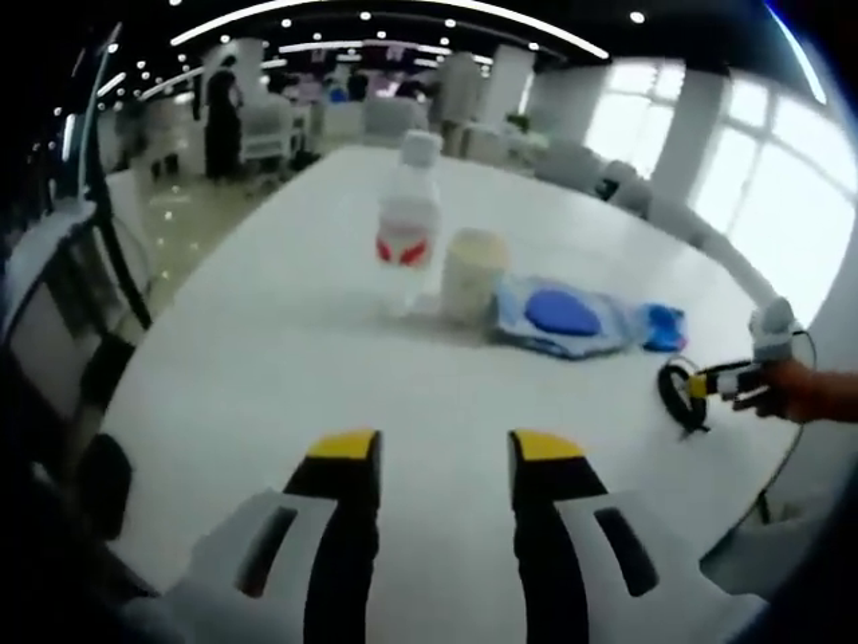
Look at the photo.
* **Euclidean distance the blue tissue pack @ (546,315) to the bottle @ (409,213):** 19.5 centimetres
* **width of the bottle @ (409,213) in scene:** 5.0 centimetres
